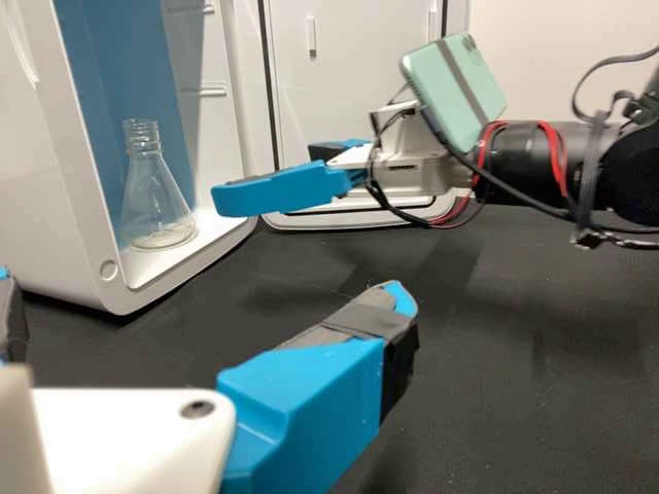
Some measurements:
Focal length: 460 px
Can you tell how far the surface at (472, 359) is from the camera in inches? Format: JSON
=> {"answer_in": 14}
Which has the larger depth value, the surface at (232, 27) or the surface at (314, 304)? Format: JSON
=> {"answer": "surface at (232, 27)"}
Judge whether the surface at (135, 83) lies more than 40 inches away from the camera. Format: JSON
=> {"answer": false}
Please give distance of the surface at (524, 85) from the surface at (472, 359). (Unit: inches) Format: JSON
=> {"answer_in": 20}
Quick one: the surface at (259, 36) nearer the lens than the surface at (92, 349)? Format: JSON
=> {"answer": false}
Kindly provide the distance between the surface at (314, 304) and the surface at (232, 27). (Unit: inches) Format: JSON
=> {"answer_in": 13}
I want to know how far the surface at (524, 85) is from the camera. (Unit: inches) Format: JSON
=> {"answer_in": 28}
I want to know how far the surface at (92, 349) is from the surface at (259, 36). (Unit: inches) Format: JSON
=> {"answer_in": 15}
